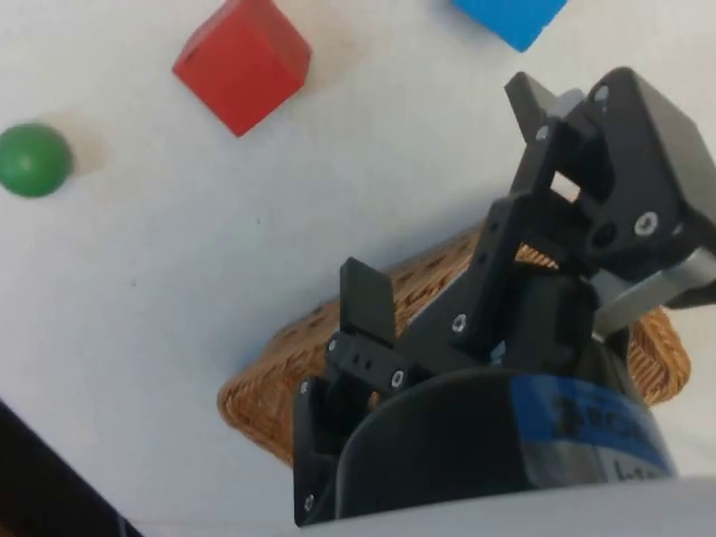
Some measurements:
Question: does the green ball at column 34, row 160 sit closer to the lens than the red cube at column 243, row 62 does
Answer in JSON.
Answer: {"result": false}

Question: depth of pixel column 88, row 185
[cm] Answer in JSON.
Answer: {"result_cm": 45.3}

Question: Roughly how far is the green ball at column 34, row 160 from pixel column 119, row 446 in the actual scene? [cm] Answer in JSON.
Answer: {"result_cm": 32.5}

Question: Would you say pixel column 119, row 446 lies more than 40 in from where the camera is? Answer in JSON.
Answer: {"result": false}

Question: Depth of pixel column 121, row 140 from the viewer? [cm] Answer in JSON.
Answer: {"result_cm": 43.1}

